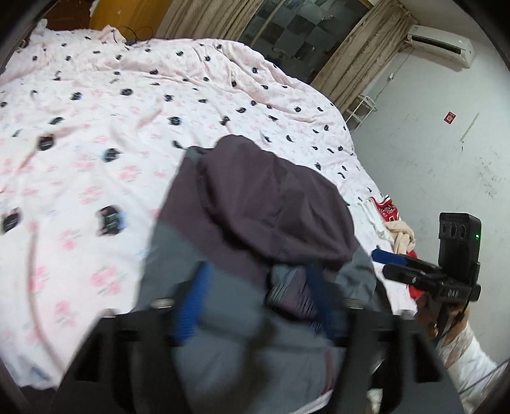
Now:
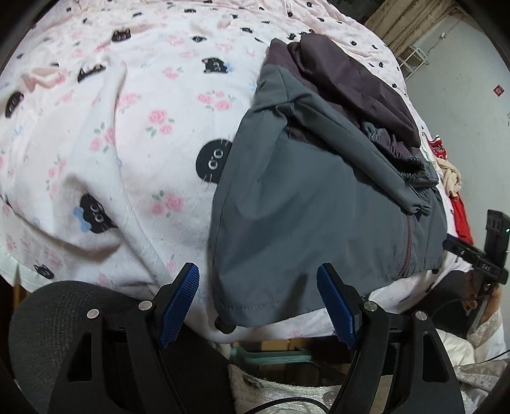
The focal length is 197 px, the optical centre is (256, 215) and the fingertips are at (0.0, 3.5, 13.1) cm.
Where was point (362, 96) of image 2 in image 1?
[272, 234]
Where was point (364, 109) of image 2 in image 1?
[272, 255]
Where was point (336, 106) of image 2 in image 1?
[238, 258]
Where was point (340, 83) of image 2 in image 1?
[246, 219]
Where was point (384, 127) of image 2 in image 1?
[299, 263]
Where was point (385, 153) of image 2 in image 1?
[289, 316]
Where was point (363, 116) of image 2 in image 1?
[273, 260]
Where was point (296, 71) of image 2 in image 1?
[196, 212]
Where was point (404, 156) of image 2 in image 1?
[313, 308]
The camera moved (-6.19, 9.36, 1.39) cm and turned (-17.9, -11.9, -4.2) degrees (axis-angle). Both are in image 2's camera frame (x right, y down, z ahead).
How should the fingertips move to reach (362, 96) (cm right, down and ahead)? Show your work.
In image 1: (272, 234)
Lens distortion: too large to triangulate
Estimated depth ≈ 16.2 cm
Right of the camera ≈ 11.6 cm
Down from the camera ≈ -13.0 cm
From the fingertips = (right, down, depth) - fingertips = (11.6, -13.0, 16.2) - (0.0, 3.5, 13.1) = (11.6, -16.5, 3.1) cm
Between the fingers? no
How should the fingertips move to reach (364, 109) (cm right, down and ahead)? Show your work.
In image 1: (272, 255)
Lens distortion: too large to triangulate
Estimated depth ≈ 15.9 cm
Right of the camera ≈ 11.3 cm
Down from the camera ≈ -11.1 cm
From the fingertips = (right, down, depth) - fingertips = (11.3, -11.1, 15.9) - (0.0, 3.5, 13.1) = (11.3, -14.6, 2.8) cm
Between the fingers? no
